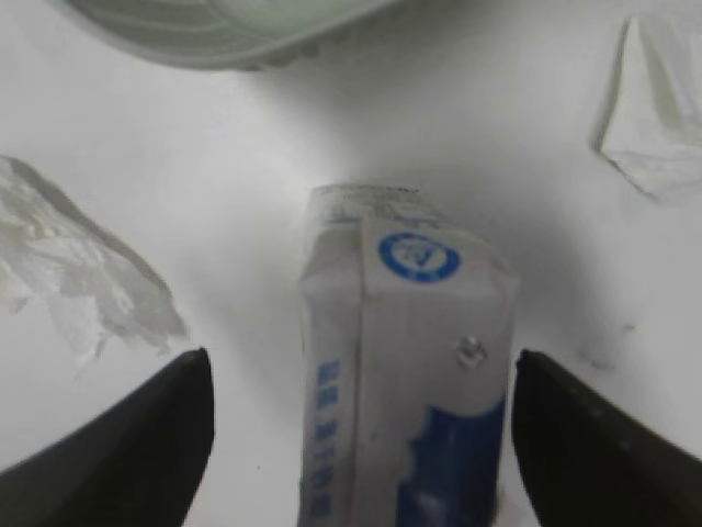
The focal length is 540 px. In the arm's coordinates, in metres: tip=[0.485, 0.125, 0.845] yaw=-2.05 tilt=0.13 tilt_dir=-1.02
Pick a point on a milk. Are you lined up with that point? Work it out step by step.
Milk: at (408, 296)
Going straight down, the gripper lands at: (364, 392)
Gap right in the image ≈ 0.005 m
Gap up in the image ≈ 0.032 m
Image right, in the arm's axes = (cos(yaw), sin(yaw)) = (cos(-2.05), sin(-2.05)) = (-0.461, -0.887)
Image up, in the arm's axes = (-sin(yaw), cos(yaw)) = (0.887, -0.461)
Move = gap right × image right + gap up × image up = 0.005 × (-0.461, -0.887) + 0.032 × (0.887, -0.461) = (0.026, -0.019) m
Goal = tip + move = (0.485, 0.125) + (0.026, -0.019) = (0.511, 0.106) m
Length of the move = √(0.026² + (-0.019)²) = 0.032 m
Lined up (within 0.02 m)? 0.032 ≥ 0.02, so no
